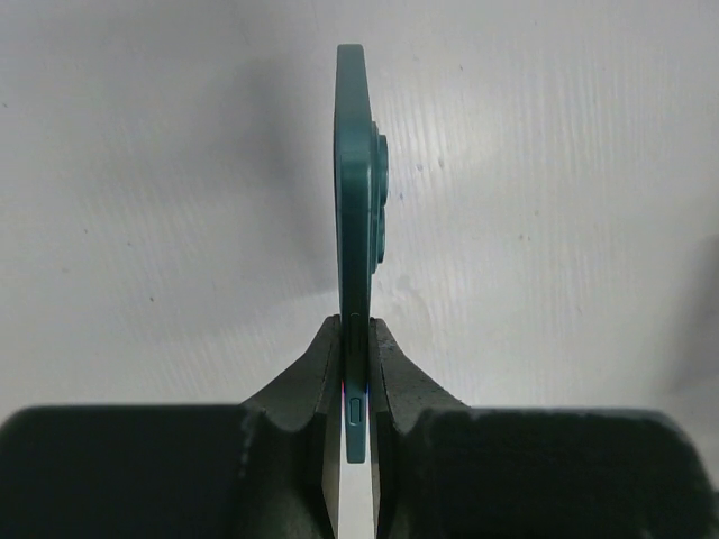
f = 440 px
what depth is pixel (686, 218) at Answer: Estimated at 0.273 m.
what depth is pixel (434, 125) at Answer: Estimated at 0.235 m.
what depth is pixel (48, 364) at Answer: Estimated at 0.250 m.
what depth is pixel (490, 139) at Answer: Estimated at 0.242 m.
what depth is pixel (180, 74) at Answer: Estimated at 0.213 m.
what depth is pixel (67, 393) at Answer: Estimated at 0.257 m.
